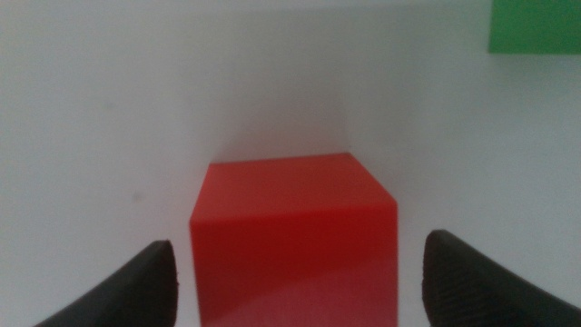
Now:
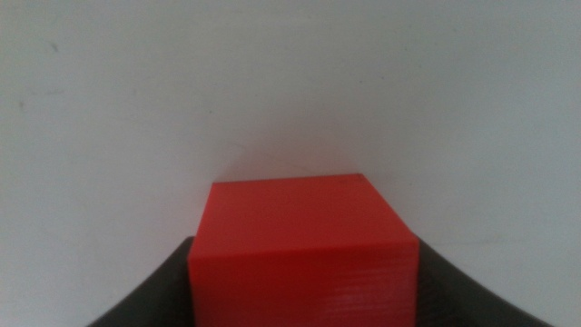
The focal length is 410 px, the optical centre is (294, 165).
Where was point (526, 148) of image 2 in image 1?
out of view
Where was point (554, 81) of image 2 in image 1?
out of view
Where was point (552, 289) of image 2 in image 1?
out of view
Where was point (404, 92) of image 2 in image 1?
out of view
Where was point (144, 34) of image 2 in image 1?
out of view
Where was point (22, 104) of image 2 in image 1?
out of view
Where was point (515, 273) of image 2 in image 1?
out of view
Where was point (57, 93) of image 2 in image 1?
out of view
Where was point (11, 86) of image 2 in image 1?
out of view
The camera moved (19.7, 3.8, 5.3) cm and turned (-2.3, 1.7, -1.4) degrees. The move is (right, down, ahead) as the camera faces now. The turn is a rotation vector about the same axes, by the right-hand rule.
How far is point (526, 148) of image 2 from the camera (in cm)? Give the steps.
Match in image 1: out of view, so can't triangulate
Estimated depth ≈ 14.3 cm
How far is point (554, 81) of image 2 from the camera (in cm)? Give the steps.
Match in image 1: out of view, so can't triangulate
Estimated depth ≈ 13.8 cm
